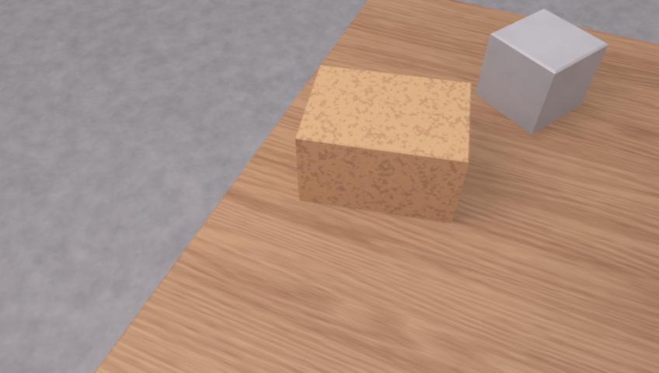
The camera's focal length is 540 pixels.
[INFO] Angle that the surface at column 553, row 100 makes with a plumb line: 0 deg
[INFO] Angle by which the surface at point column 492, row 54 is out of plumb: 0 deg
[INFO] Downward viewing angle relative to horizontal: 49 deg
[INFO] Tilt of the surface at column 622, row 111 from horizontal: 0 deg
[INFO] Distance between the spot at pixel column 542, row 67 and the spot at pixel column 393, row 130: 0.121 m
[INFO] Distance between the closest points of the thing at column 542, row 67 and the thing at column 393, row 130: 0.052 m
